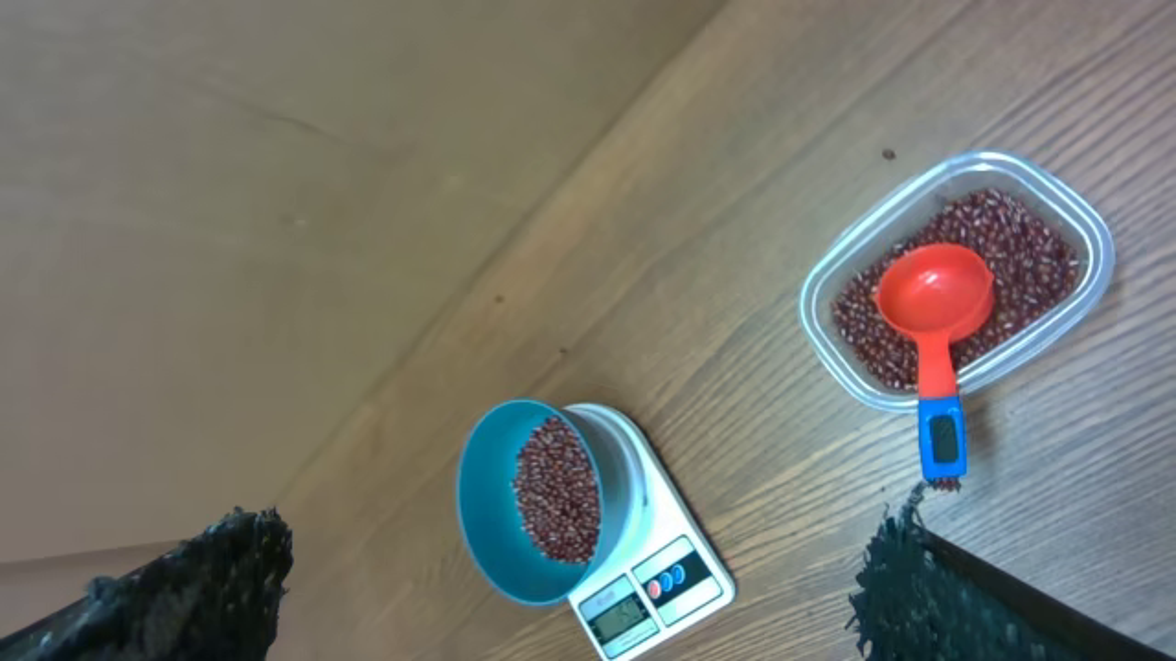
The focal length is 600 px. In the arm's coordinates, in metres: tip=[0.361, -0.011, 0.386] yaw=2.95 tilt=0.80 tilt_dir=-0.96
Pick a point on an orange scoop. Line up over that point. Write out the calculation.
Orange scoop: pixel (932, 296)
Where the gripper would land: (927, 426)
Offset right in the image ≈ 0.012 m
Offset up in the image ≈ 0.084 m
Image right, in the arm's axes = (cos(yaw), sin(yaw)) = (cos(2.95), sin(2.95)) = (-0.982, 0.190)
Image up, in the arm's axes = (-sin(yaw), cos(yaw)) = (-0.190, -0.982)
Move = offset right × image right + offset up × image up = 0.012 × (-0.982, 0.190) + 0.084 × (-0.190, -0.982) = (-0.028, -0.080) m
Goal = tip + move = (0.361, -0.011) + (-0.028, -0.080) = (0.333, -0.091) m
Length of the move = √((-0.028)² + (-0.080)²) = 0.085 m
Lined up before the move (within 0.02 m)? 0.085 ≥ 0.02, so no
